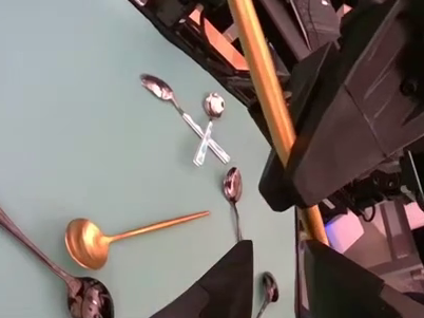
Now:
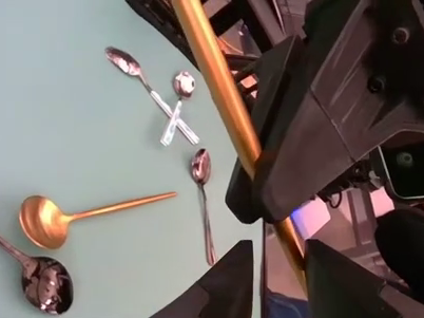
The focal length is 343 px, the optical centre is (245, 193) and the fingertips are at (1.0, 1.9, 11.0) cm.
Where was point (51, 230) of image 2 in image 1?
[93, 251]
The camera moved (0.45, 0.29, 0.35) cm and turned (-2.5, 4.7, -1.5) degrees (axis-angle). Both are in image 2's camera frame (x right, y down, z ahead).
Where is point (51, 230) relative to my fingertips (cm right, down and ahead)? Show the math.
Same point in image 1: (93, 251)
Lens distortion: small
Without the rotation = (93, 251) rotated by (2.5, -4.7, 1.5) degrees = (58, 233)
Parallax in x = 58 - 51 = 7 px, too small to triangulate
Estimated depth ~ 29.5 cm
Right of the camera ~ -16.9 cm
Down from the camera ~ 3.2 cm
From the fingertips = (right, down, depth) - fingertips = (-16.9, 3.2, 29.5) - (1.0, 1.9, 11.0) = (-17.9, 1.3, 18.5) cm
Between the fingers? no
